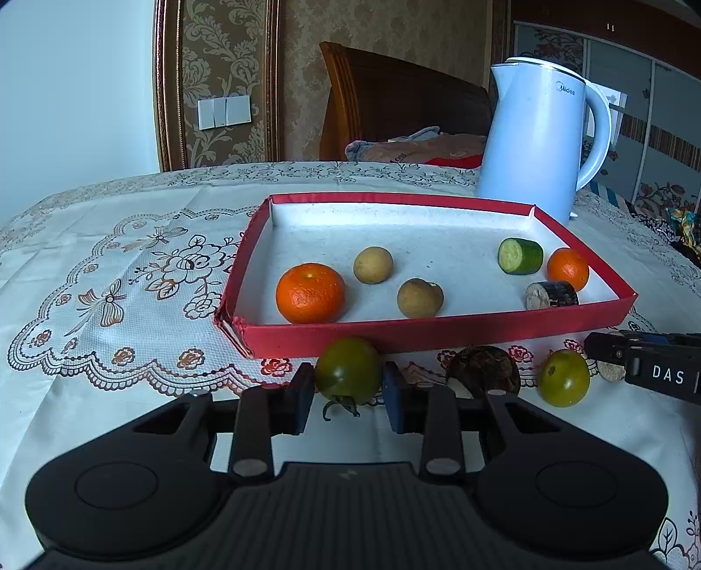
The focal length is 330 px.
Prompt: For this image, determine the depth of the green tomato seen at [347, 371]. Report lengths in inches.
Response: about 5.5 inches

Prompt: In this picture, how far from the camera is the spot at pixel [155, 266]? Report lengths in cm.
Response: about 26.1 centimetres

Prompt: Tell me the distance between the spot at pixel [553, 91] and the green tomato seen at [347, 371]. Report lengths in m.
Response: about 0.408 metres

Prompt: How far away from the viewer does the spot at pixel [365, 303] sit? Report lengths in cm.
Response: about 23.1 centimetres

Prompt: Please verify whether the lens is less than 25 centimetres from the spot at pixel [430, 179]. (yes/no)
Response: no

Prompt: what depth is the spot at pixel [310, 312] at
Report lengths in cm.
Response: about 19.1 centimetres

